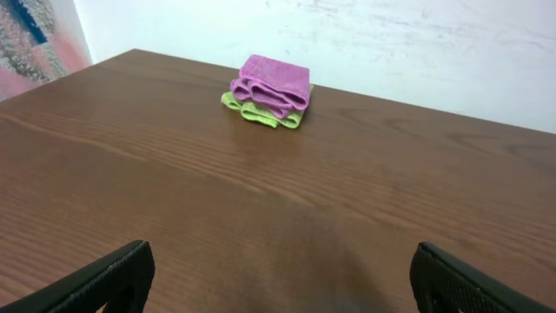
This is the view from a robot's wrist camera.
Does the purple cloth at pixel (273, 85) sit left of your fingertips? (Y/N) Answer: Y
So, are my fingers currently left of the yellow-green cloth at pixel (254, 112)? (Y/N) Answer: N
